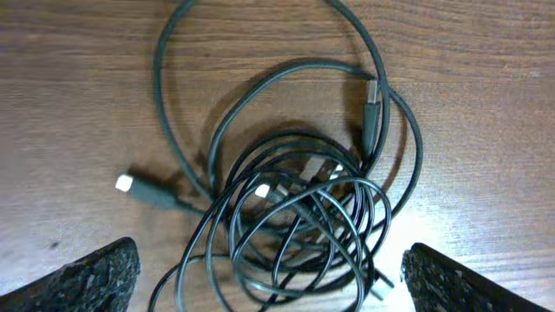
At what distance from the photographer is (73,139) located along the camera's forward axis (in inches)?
5.72

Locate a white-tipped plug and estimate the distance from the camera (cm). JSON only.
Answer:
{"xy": [128, 183], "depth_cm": 15.0}

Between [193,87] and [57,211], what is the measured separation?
0.330 feet

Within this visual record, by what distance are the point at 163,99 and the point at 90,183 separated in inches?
2.40

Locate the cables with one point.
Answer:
(298, 220)

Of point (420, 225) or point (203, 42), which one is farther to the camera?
point (420, 225)

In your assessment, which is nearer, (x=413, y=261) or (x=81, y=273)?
(x=81, y=273)

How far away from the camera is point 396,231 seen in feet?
0.645

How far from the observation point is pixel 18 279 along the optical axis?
0.156m

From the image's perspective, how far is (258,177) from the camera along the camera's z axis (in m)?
0.164

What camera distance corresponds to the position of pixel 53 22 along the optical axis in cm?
13.3

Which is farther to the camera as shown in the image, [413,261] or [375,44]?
[375,44]

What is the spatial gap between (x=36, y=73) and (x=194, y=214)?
0.105m

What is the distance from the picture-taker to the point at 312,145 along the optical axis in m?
0.169

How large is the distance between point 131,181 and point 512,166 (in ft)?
0.836

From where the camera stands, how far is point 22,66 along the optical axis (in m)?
0.134

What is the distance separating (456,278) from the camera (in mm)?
71

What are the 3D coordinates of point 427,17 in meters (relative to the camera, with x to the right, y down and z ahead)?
(0.089, -0.083, 0.167)

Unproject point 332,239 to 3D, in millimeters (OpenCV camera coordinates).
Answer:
(31, 47, 159)

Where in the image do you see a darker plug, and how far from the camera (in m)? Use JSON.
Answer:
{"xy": [371, 103], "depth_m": 0.164}
